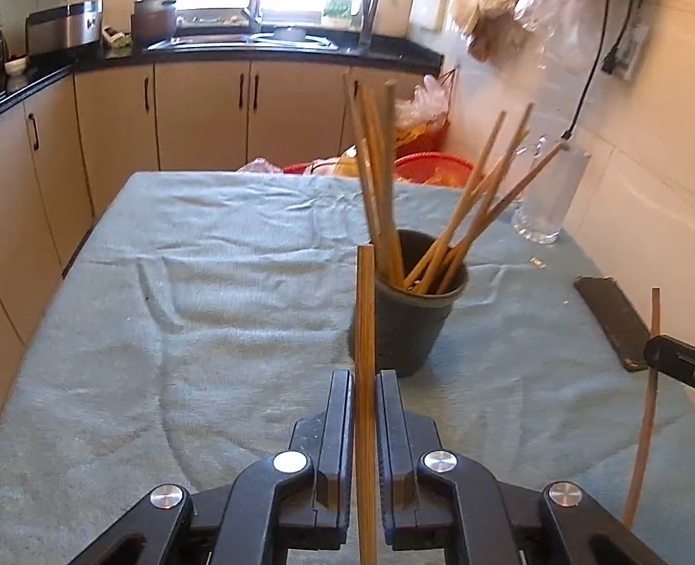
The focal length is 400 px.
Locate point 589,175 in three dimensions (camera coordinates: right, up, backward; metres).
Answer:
(0.472, 0.210, -0.664)

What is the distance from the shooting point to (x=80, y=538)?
179 millimetres

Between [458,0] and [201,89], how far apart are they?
938 millimetres

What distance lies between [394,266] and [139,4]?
1.80 meters

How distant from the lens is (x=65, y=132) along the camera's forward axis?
116.5 cm

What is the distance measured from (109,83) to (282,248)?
1311mm

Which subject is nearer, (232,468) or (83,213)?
(232,468)

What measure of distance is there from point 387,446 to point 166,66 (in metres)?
1.53

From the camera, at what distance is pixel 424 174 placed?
1040 millimetres

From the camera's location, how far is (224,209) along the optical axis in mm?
501

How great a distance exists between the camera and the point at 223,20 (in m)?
1.58

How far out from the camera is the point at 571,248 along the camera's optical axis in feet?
1.85

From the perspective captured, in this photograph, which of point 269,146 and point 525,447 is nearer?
point 525,447

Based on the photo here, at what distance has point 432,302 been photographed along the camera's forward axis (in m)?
0.27

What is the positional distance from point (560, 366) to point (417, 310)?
20.1 cm

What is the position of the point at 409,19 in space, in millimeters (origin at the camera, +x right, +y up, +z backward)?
(268, 1181, -1512)

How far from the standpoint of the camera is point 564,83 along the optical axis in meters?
0.70

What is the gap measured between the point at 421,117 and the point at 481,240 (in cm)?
86.1

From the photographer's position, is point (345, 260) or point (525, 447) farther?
point (345, 260)

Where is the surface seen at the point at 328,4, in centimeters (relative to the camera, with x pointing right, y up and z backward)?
(-10.8, 134.1, -160.1)

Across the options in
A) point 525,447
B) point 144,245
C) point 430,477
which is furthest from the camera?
point 144,245

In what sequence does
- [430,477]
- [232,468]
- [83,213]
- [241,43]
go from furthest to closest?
[83,213] → [241,43] → [232,468] → [430,477]

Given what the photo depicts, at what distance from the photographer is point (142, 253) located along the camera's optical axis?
40.7 cm
